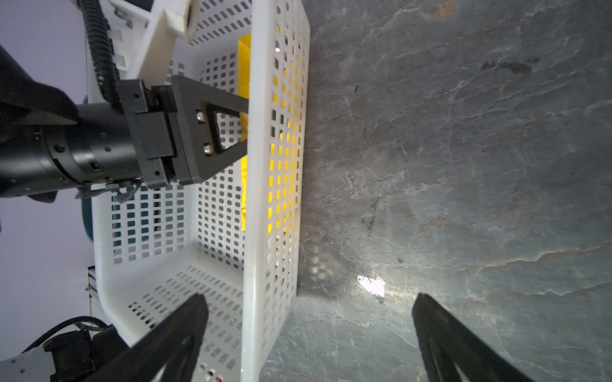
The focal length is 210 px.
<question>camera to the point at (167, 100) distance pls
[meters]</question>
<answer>Looks like 0.143 m.</answer>
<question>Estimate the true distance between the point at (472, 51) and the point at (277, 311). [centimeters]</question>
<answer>approx 23.6 cm</answer>
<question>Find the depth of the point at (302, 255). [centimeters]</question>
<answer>Maybe 23.2 cm.</answer>
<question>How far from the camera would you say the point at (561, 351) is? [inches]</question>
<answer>Estimated at 5.3 in.</answer>
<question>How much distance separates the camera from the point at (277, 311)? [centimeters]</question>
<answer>About 18.0 cm from the camera.</answer>
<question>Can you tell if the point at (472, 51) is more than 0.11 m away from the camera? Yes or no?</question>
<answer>Yes.</answer>
